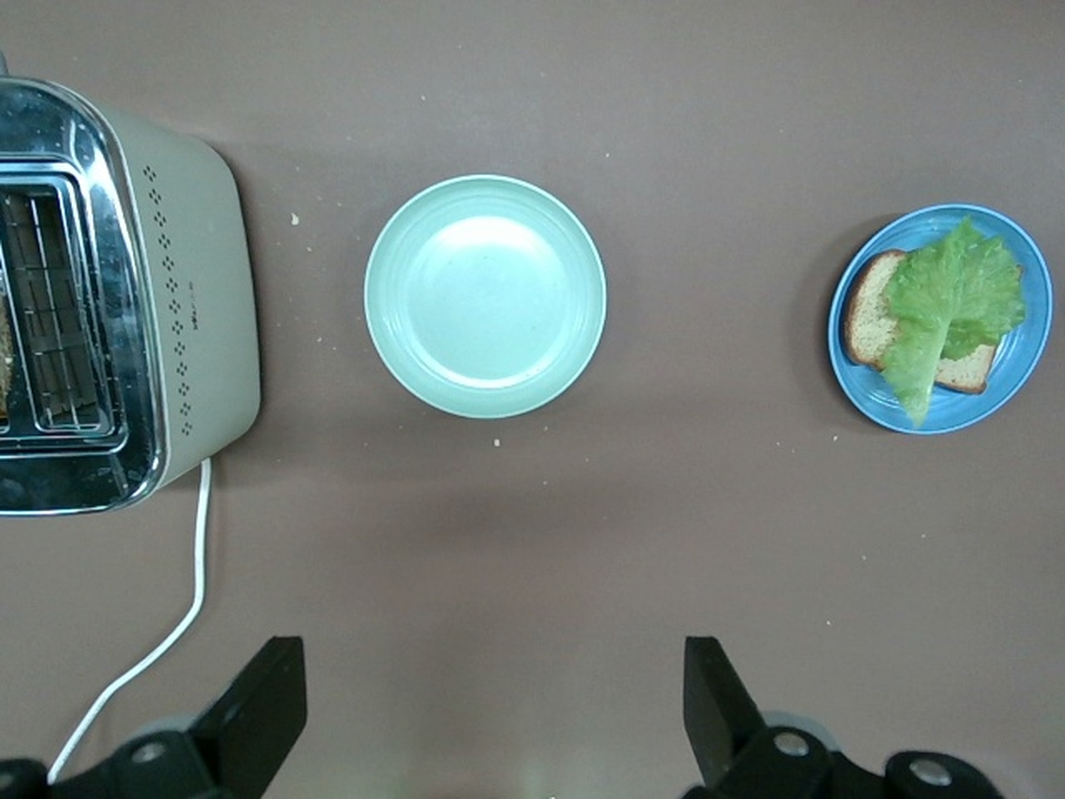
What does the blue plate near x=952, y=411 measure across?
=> Approx. 201 mm.
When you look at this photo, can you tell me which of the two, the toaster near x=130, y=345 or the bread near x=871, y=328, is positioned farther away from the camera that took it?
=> The bread.
